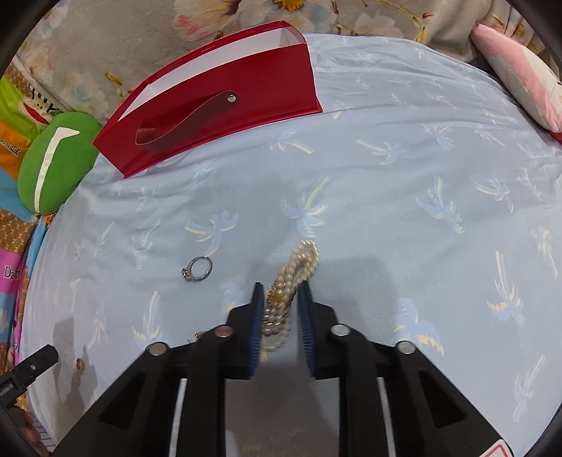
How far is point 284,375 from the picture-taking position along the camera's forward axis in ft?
0.340

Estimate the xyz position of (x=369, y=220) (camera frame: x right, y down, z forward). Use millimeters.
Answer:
(60, -11, 142)

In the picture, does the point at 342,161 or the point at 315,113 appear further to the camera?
the point at 315,113

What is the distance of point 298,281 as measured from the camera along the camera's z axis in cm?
12.7

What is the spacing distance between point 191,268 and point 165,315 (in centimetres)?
4.3

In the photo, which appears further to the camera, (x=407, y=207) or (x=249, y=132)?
(x=249, y=132)

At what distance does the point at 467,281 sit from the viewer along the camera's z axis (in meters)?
0.101

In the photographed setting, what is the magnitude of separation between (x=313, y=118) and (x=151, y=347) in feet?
0.835

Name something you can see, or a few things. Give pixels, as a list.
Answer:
- cream multi-strand pearl bracelet (299, 270)

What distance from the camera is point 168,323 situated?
136mm

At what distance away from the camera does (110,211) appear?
24.0 cm

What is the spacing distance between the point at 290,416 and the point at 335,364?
0.205 feet

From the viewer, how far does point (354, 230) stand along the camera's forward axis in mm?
141

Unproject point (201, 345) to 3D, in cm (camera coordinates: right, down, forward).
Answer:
(-2.9, 3.9, 6.8)

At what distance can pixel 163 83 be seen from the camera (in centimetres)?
34.1

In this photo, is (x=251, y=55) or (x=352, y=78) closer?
(x=251, y=55)

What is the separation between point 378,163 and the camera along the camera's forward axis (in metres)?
0.168

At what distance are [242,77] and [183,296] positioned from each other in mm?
220
